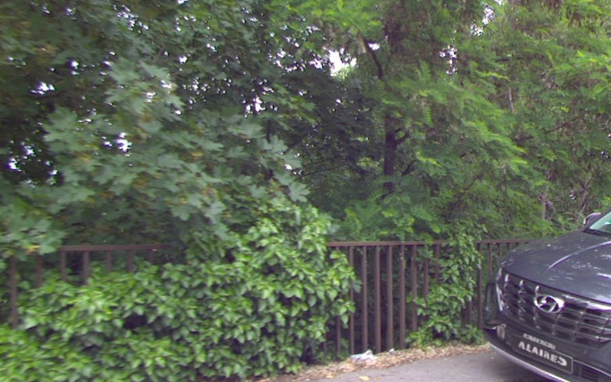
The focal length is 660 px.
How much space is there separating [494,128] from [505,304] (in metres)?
2.03

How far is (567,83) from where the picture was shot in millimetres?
6876

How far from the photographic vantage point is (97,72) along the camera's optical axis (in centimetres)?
606

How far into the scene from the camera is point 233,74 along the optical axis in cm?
841

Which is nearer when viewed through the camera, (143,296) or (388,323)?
(143,296)

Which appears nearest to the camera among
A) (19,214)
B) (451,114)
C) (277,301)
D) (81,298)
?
(81,298)

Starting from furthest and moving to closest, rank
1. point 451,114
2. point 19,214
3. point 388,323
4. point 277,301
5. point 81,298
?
1. point 388,323
2. point 451,114
3. point 277,301
4. point 19,214
5. point 81,298

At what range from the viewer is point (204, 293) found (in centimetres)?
455

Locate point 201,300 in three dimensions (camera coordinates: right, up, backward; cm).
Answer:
(-69, -71, -449)

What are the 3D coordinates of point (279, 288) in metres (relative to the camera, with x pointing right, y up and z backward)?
(-0.18, -0.68, -4.80)

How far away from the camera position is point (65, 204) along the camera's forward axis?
14.3ft

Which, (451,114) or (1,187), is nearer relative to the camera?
(1,187)

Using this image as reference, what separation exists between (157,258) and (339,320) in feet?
11.9

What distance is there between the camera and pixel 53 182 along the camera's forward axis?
4526 millimetres

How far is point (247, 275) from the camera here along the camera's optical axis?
459 cm

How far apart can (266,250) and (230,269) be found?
352 millimetres

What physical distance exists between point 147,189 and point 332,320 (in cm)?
576

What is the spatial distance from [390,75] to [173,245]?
2932 mm

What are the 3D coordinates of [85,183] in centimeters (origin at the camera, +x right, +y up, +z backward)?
(-134, 4, -417)

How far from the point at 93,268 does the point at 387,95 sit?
2793 mm

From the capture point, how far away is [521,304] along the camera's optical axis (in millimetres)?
4642

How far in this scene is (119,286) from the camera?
13.9 ft

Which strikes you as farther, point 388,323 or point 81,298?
point 388,323
